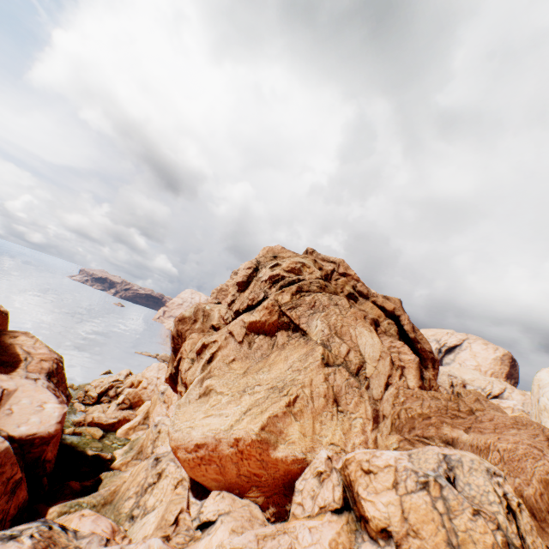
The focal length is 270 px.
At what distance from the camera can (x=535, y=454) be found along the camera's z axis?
17359 millimetres

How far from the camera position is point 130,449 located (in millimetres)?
39000

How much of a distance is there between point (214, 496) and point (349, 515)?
31.5 feet

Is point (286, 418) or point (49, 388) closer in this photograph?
point (286, 418)

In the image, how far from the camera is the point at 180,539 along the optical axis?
18.1m

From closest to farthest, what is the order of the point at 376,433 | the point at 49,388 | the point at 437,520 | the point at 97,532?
the point at 437,520
the point at 97,532
the point at 376,433
the point at 49,388

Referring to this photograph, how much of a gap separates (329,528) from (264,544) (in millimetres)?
3879

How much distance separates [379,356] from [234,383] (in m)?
15.2

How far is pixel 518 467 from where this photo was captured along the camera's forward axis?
56.5ft

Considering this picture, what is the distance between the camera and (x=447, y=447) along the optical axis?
20.7m

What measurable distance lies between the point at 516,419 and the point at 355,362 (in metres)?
12.6

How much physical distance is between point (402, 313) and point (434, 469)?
23128 millimetres

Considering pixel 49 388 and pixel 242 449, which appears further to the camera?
pixel 49 388

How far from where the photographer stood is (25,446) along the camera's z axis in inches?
880

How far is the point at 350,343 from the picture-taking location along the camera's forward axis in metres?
28.5

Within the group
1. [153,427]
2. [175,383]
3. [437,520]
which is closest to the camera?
[437,520]

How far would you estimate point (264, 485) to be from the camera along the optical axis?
68.0ft

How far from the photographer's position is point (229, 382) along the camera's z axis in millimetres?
25047

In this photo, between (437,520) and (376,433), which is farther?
(376,433)

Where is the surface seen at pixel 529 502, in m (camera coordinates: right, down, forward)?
(14.89, 13.29, 16.02)

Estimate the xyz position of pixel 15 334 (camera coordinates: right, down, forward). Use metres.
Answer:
(-29.72, 6.95, 31.55)

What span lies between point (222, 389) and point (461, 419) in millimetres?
20493

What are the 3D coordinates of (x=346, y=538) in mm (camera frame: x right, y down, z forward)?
(4204, 15300, 15922)
